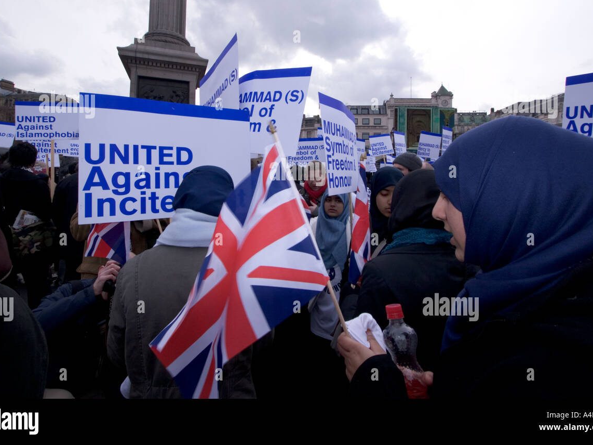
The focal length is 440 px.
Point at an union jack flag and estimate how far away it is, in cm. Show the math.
Position in the image: (243, 279)
Opposite edges: (182, 395), (293, 186)
Size in the image = √((293 − 182)² + (395 − 186)²) = 237 px
Actual size ≈ 41.5 cm
Distance = focal length × actual size / size in the image = 440 × 41.5 / 237 = 77.0 cm
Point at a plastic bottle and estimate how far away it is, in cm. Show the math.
Position in the image: (404, 351)
Opposite edges: (389, 304), (419, 397)
Size in the image = √((419 − 389)² + (397 − 304)²) = 98 px
Actual size ≈ 18.7 cm
Distance = focal length × actual size / size in the image = 440 × 18.7 / 98 = 84.0 cm
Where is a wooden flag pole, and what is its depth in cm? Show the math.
Position in the image: (311, 232)
Opposite edges: (270, 120), (347, 335)
Size in the image = √((347 − 270)² + (335 − 120)²) = 228 px
Actual size ≈ 44.2 cm
Distance = focal length × actual size / size in the image = 440 × 44.2 / 228 = 85.3 cm
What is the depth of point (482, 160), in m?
0.69
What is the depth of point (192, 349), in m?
0.75
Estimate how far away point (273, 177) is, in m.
0.81
